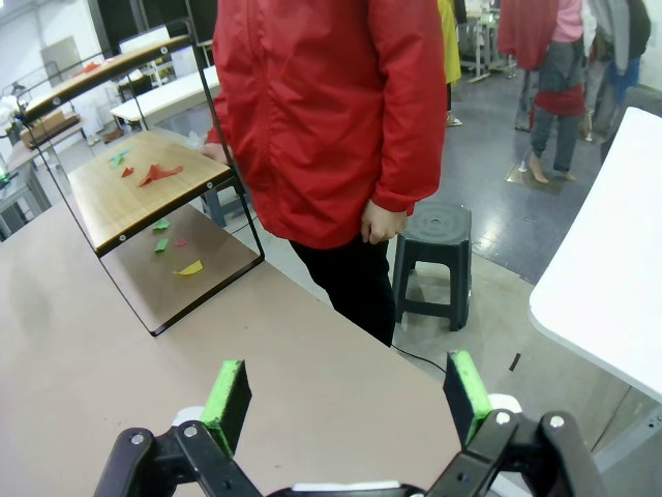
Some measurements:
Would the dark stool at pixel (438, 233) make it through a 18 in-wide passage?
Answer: yes
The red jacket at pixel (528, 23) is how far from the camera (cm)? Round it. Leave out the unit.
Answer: 152
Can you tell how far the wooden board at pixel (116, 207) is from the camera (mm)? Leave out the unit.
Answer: 450
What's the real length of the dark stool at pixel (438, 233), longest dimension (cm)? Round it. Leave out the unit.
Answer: 43
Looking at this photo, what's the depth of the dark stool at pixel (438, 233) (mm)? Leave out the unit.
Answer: 1271
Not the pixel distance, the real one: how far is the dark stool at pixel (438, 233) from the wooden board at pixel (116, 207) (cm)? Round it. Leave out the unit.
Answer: 106
